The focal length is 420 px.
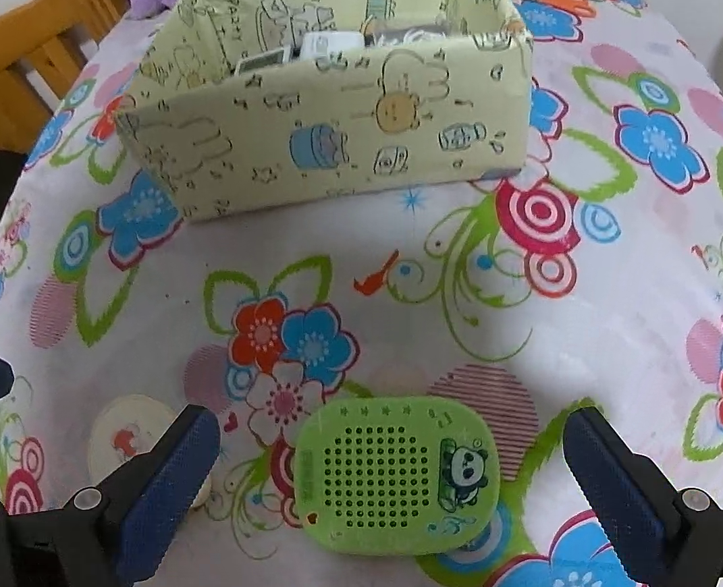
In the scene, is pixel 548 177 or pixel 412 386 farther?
pixel 548 177

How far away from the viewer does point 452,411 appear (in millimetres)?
178

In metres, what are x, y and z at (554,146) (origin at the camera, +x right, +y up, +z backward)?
(0.124, 0.096, -0.237)

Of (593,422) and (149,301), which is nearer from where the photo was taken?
(593,422)

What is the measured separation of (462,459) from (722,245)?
218 millimetres

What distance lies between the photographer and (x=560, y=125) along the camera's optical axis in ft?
0.799

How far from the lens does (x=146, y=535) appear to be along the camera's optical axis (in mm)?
66

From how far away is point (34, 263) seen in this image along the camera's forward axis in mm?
266

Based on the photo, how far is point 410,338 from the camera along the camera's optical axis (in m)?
0.202

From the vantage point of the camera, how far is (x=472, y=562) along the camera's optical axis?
0.510 ft

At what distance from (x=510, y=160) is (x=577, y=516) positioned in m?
0.186

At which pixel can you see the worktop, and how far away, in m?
(629,315), 0.188 m

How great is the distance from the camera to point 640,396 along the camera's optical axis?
0.171 meters

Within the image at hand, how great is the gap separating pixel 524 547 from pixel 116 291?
0.906 feet

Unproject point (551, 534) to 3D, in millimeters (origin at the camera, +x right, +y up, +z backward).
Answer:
(86, -112, -154)

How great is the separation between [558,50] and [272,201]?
0.269 m

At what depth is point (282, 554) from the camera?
6.63 inches

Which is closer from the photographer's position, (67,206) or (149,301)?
(149,301)
